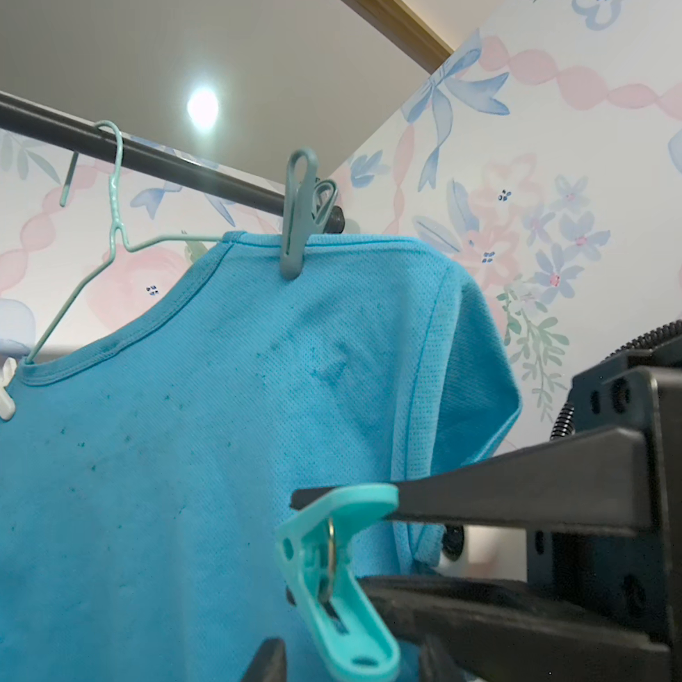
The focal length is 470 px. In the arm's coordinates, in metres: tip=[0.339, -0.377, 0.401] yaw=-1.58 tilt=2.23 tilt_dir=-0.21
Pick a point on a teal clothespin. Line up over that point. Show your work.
Teal clothespin: pixel (309, 571)
Spot straight below the gripper: (353, 653)
Gap right in the image ≈ -0.006 m
Gap up in the image ≈ 0.000 m
Image right, in the arm's axes = (cos(yaw), sin(yaw)) = (cos(-1.58), sin(-1.58)) = (-0.009, -1.000)
Image up, in the arm's axes = (-sin(yaw), cos(yaw)) = (1.000, -0.009)
Move = gap right × image right + gap up × image up = -0.006 × (-0.009, -1.000) + 0.000 × (1.000, -0.009) = (0.000, 0.006) m
Target = tip + move = (0.339, -0.377) + (0.000, 0.006) = (0.339, -0.371) m
Length of the move = √(0.000² + 0.006²) = 0.006 m
Lined up before the move (within 0.02 m)? 0.006 < 0.02, so yes
